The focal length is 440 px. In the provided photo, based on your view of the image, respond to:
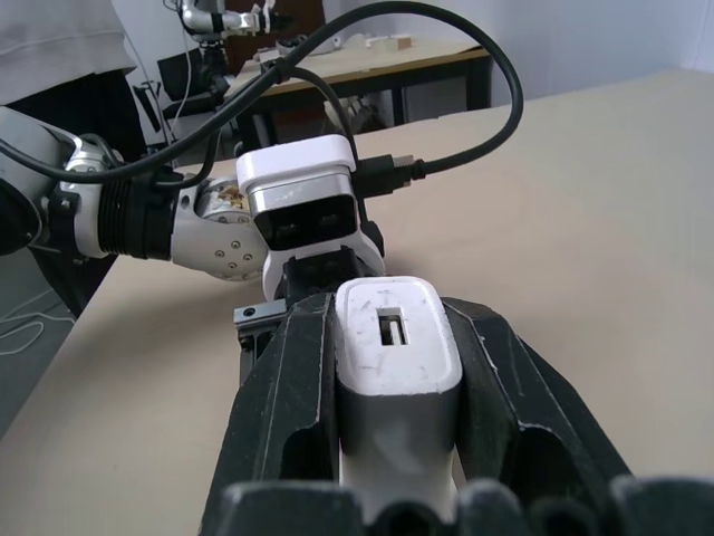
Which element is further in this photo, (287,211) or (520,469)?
(287,211)

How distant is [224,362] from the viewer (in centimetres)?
27.3

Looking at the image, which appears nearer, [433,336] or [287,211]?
[433,336]

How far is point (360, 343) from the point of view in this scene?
0.08 meters

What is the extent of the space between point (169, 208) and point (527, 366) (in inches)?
9.92

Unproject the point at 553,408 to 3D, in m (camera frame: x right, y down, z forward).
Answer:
(0.028, 0.020, 0.061)

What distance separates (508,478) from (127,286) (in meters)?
0.38

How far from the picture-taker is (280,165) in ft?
0.60

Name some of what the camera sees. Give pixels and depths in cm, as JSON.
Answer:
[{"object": "white charger", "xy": [393, 342], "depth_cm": 8.3}]

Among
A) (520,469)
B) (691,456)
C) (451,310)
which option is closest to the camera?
(520,469)

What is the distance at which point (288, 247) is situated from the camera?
0.21 m

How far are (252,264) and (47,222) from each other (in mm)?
122

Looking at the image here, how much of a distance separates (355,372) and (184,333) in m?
0.26

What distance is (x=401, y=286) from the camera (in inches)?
3.76

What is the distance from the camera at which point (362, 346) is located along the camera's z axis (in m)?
0.08

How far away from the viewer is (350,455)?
8.0 cm

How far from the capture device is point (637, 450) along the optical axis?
18.2 cm

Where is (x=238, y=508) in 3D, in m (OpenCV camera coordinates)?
(-0.012, 0.026, 0.048)
